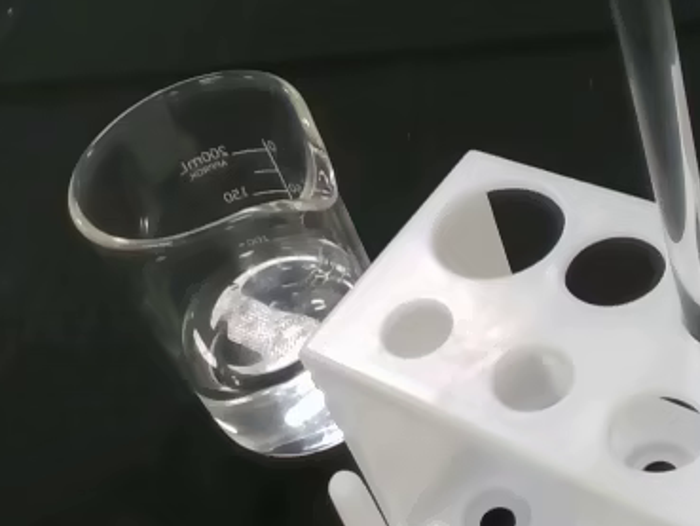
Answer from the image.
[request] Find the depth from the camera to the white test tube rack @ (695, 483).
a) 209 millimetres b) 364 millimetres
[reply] a)
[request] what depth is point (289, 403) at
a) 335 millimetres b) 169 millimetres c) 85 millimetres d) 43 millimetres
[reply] a)
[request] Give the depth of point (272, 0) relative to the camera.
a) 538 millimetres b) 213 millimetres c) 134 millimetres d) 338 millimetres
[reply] a)
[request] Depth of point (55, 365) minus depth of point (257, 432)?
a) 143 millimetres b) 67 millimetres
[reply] b)
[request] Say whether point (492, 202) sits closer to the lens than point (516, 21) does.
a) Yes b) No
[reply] a)
